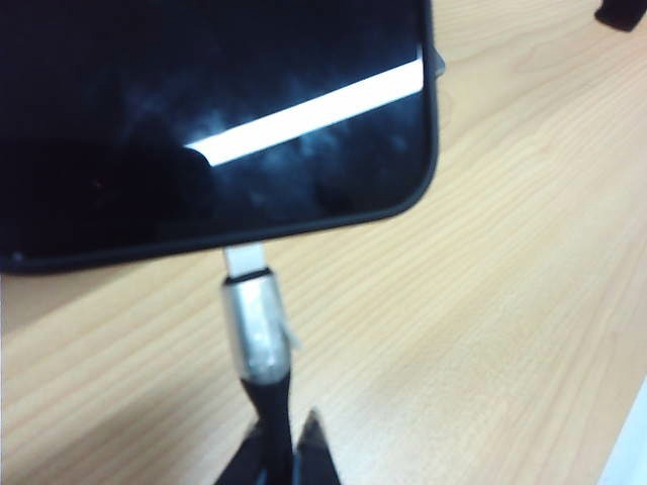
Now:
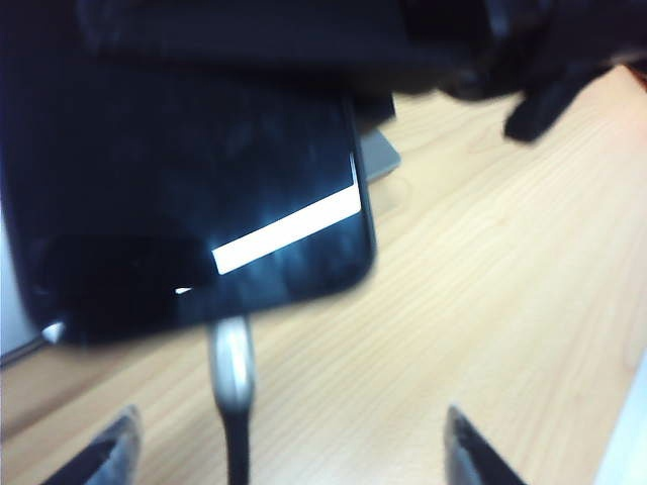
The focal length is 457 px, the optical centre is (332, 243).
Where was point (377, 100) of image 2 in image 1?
moved
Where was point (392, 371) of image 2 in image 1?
[427, 292]
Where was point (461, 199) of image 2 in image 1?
[504, 121]
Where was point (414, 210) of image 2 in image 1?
[455, 128]
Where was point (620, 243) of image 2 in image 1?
out of view
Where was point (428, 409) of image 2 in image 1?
[462, 334]
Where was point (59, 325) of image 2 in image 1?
moved
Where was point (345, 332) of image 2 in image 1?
[378, 249]
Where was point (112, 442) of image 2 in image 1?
on the gripper
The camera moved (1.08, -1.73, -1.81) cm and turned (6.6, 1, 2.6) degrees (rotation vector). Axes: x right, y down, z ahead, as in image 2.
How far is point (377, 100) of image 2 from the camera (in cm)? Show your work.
In image 1: it moved, so can't triangulate
Estimated depth ~ 13.6 cm
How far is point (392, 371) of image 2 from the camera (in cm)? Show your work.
In image 1: (427, 292)
Lens distortion: small
With the camera's turn undone = (427, 292) rotated by (-6.6, -1, -2.6) degrees = (424, 342)
Shift in x = 424 - 392 = 32 px
Pixels from centre = 424 - 332 = 92 px
Depth = (focal length * move right - pixels from centre * move ahead) / shift = (457 * 1.08 - 92 * (-1.81)) / 32 = (493.56 - (-166.52)) / 32 = 660.08 / 32 = 20.6 cm
